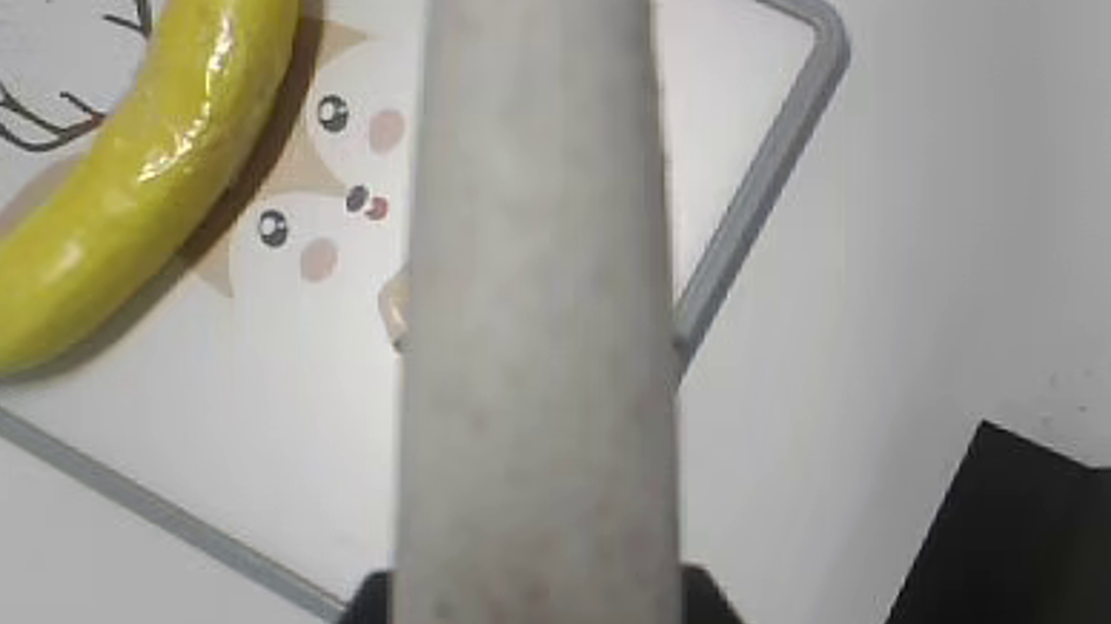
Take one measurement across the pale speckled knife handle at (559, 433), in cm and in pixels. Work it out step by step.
Actual span ≈ 1.7 cm
Edge pixels: (405, 433), (674, 433)
Span in pixels = 674 − 405 = 269 px
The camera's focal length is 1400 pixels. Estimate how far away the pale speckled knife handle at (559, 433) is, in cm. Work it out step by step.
Distance = focal length × actual span ÷ span in pixels = 1400 × 1.7 ÷ 269 = 8.8 cm
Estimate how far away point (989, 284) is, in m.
0.388
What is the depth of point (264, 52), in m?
0.397
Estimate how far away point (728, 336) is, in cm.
40.0
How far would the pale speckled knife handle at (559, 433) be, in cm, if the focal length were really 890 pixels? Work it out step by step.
Distance = focal length × actual span ÷ span in pixels = 890 × 1.7 ÷ 269 = 5.6 cm
